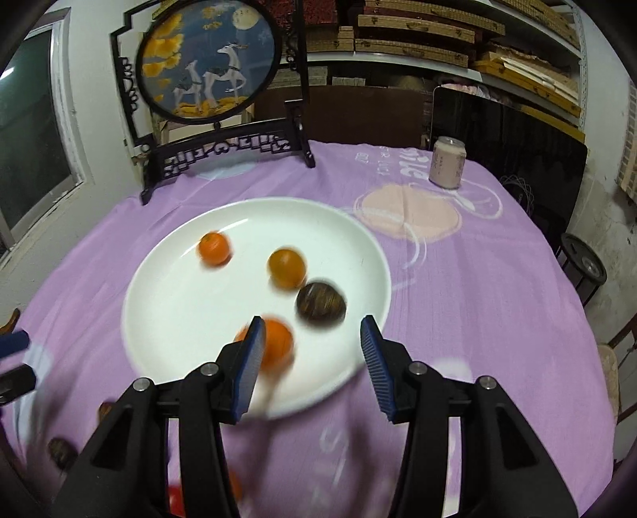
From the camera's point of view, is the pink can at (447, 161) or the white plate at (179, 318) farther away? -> The pink can.
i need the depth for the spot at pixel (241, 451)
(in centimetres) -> About 12.7 centimetres from the camera.
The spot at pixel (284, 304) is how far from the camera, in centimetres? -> Close to 21.8 centimetres.
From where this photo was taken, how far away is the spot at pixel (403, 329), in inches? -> The spot at pixel (403, 329) sits about 7.8 inches away.
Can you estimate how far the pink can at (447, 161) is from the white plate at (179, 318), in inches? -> My estimate is 18.1 inches.
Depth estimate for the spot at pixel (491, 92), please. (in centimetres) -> Its depth is about 75.4 centimetres.
